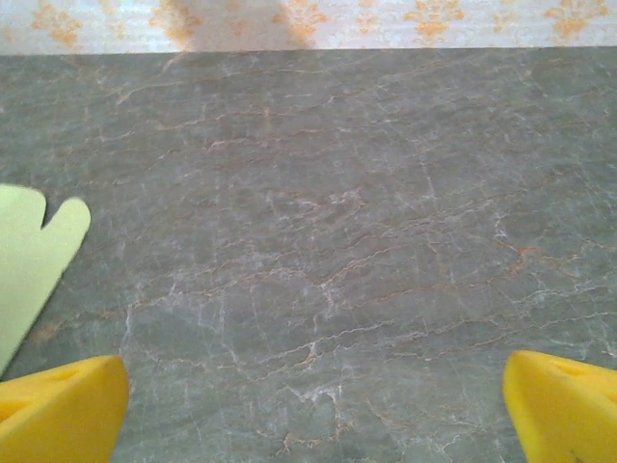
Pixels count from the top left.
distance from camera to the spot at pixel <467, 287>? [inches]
Somewhere near 10.7in.
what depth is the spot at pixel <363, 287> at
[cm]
Somewhere near 27.6cm.
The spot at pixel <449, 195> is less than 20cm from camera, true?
nope
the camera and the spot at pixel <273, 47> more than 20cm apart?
yep
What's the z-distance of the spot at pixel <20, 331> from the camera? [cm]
About 27.4cm from the camera.
